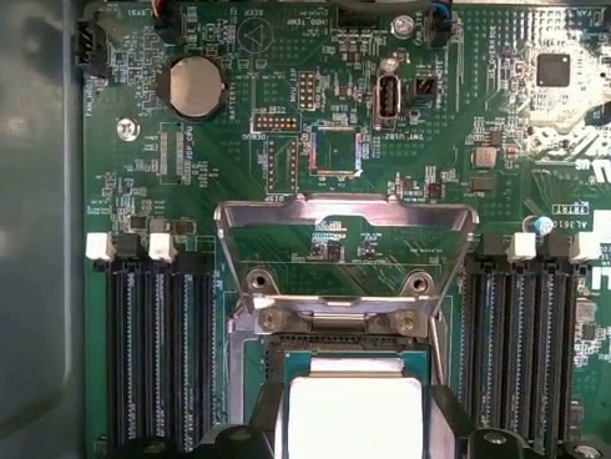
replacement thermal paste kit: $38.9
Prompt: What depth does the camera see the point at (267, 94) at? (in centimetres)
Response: 17.1 centimetres

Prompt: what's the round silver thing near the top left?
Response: it's a coin cell battery sitting on the board.

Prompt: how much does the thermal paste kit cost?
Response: the kit costs $38.9.

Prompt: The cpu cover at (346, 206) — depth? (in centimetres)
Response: 11.0 centimetres

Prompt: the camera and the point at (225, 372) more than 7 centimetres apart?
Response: yep

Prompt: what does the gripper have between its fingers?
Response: it looks like a flat, square processor chip with a shiny metal top.

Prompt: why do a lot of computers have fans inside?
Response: the fans move air through to carry heat away so the parts don't get too hot.

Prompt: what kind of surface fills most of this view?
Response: it's mostly a green circuit board with lots of small parts and slots on it.

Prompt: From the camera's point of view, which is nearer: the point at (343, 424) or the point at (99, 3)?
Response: the point at (343, 424)

